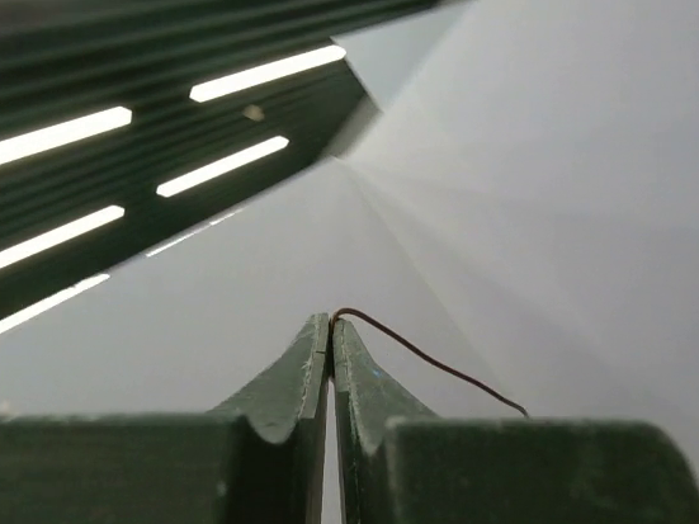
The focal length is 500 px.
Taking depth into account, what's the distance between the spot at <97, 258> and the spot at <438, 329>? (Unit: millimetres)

2857 mm.

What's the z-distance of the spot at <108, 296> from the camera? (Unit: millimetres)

708 mm.

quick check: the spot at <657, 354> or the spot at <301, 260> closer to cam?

The spot at <657, 354>.

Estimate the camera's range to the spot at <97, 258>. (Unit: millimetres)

3170 mm.

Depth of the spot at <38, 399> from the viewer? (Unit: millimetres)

624 mm.

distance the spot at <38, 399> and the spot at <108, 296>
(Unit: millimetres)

162 mm.

